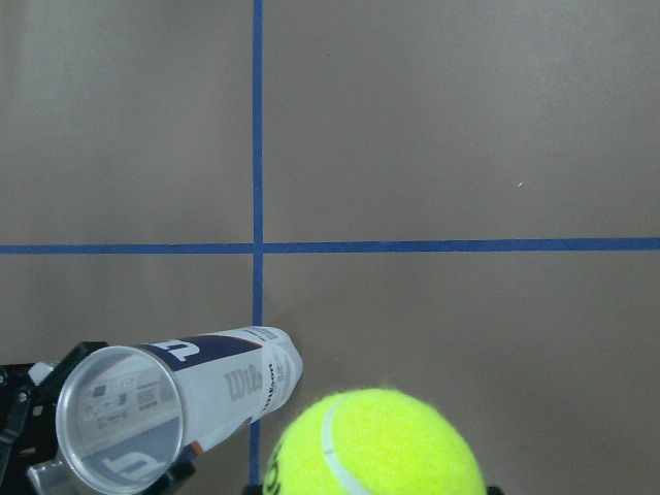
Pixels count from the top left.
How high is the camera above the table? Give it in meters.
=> 0.431 m
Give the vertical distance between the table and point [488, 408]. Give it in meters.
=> 0.000 m
